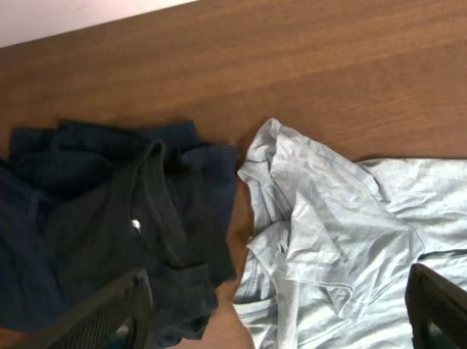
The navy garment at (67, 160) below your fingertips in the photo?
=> no
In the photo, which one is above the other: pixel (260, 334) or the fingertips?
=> the fingertips
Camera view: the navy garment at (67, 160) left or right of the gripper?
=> left
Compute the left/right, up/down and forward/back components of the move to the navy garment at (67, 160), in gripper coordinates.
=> 254 mm left, then 95 mm down, then 284 mm forward
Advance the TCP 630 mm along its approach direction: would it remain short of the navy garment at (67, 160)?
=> no
